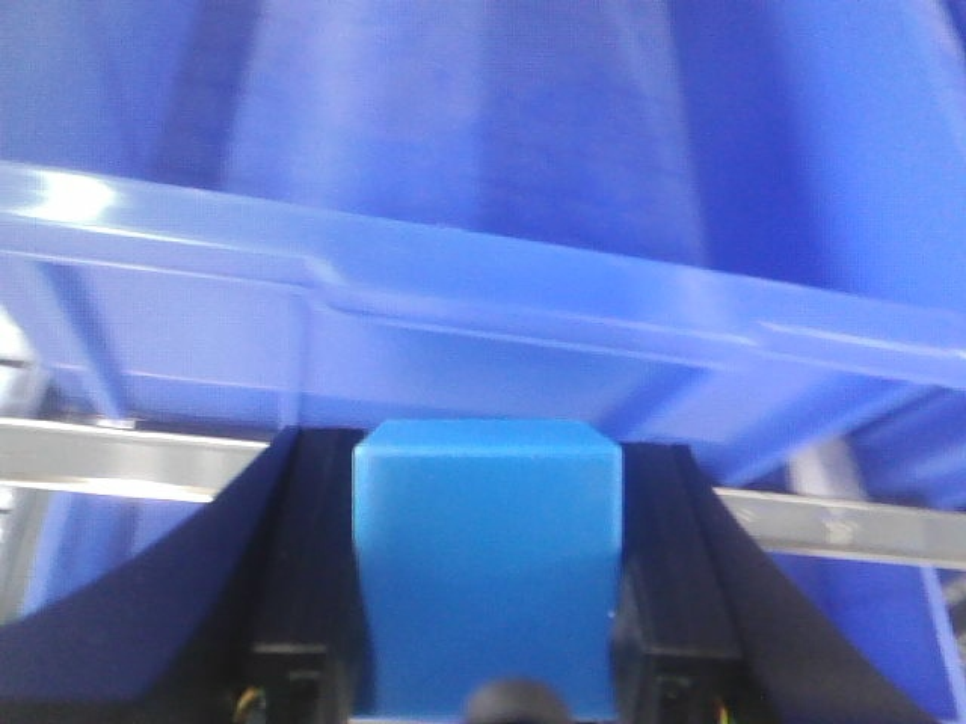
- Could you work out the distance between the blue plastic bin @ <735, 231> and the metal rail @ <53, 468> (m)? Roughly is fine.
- 0.35 m.
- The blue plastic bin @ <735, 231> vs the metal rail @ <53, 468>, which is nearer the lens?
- The metal rail.
